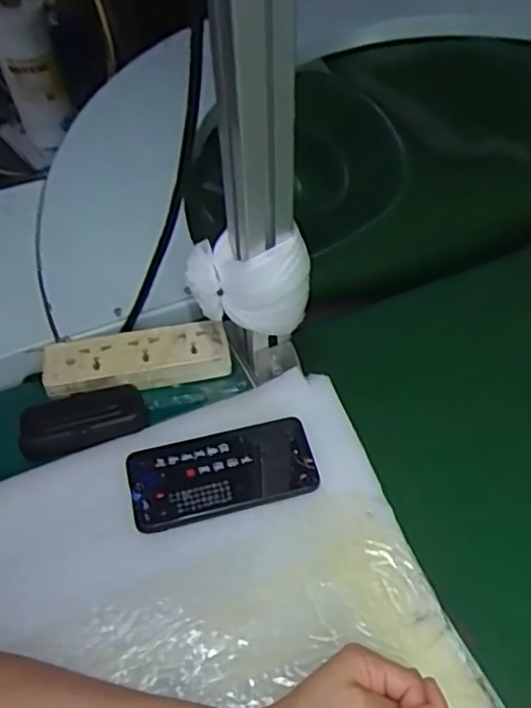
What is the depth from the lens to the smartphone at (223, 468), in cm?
55.2
